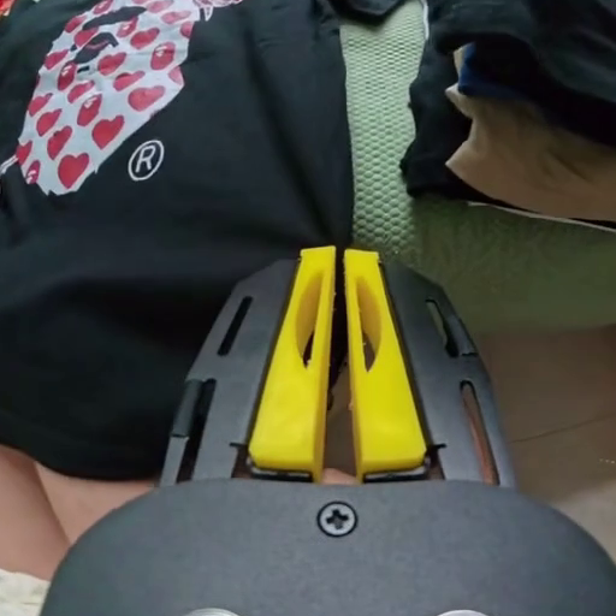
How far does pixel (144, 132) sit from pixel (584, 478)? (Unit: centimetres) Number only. 107.8
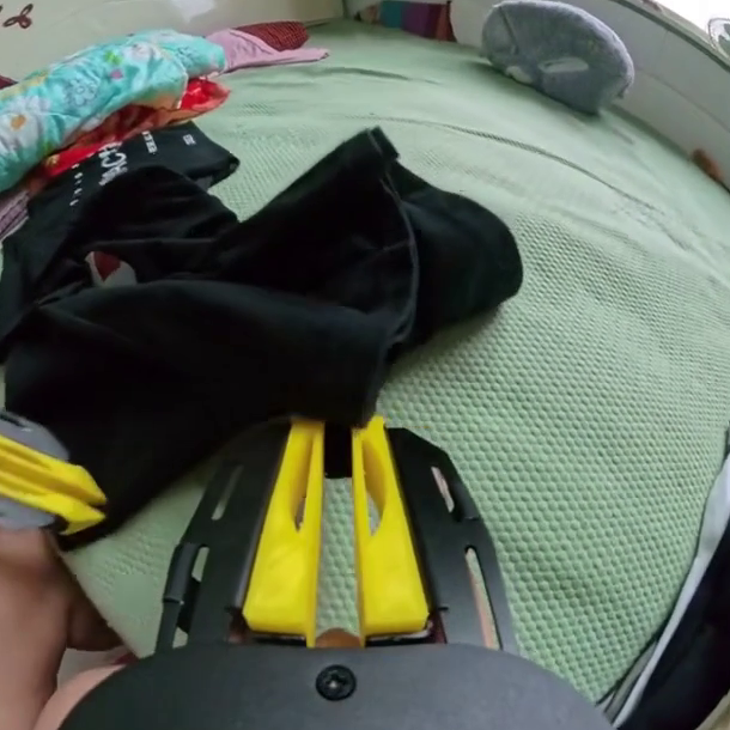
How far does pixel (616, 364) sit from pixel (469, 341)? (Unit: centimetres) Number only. 13.9
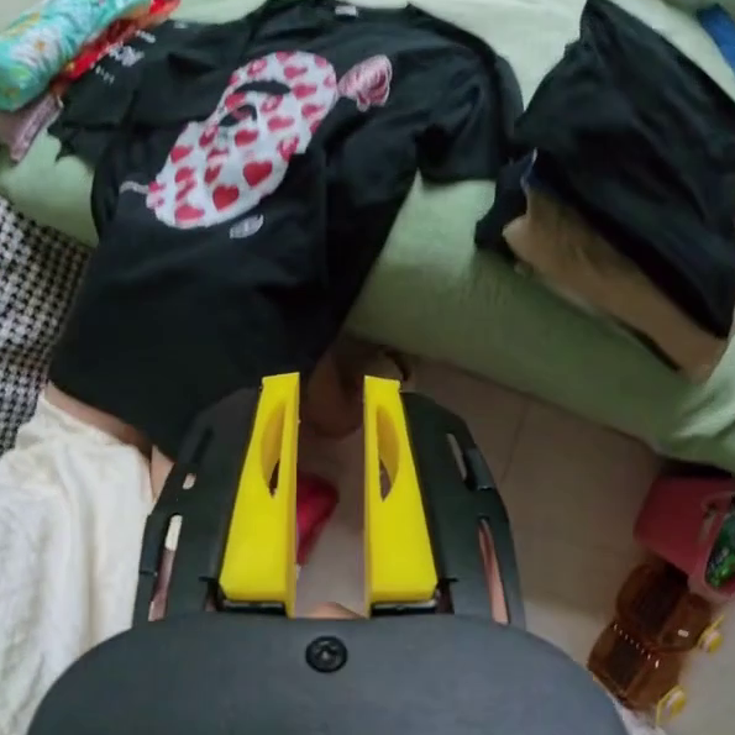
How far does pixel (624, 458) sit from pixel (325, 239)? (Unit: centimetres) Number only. 90.6
